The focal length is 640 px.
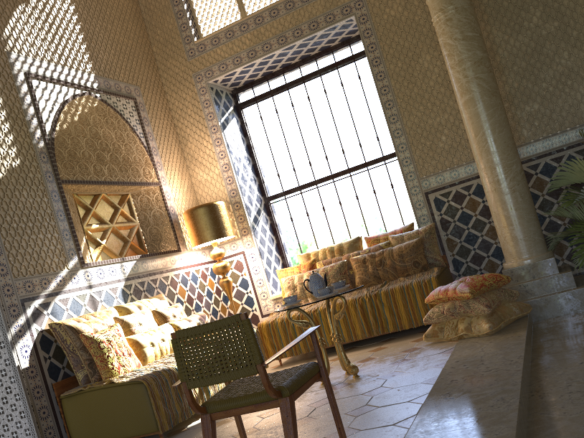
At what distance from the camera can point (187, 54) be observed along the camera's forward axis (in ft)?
37.7

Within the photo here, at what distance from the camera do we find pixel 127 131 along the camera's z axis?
10171 mm

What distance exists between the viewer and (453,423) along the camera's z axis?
447cm

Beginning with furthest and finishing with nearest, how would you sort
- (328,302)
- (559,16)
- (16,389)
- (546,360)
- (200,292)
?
(200,292) → (559,16) → (328,302) → (16,389) → (546,360)

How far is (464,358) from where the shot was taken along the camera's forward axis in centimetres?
648

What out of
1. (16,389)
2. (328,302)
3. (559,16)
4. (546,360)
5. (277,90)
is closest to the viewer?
(546,360)

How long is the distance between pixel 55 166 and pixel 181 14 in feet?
14.7

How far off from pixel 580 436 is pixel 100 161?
7323 mm

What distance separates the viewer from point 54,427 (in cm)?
695

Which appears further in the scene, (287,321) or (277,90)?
(277,90)

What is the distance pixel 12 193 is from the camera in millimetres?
7522

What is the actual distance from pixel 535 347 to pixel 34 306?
5.65 metres

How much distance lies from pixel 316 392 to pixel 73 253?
3622 millimetres

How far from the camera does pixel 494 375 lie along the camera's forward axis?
5470 millimetres

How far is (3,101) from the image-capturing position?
7890 mm

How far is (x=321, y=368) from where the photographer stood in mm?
4745

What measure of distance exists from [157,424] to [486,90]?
240 inches

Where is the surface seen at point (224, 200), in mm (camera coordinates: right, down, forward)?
(-1209, -321, 11337)

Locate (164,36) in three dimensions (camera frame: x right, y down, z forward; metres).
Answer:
(-2.30, -3.28, 11.65)

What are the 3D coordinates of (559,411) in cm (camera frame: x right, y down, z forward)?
(197, 142, 464)

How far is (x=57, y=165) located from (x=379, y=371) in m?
4.92

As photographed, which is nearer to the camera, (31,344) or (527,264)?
(31,344)

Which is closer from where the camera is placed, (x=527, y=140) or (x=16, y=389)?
(x=16, y=389)
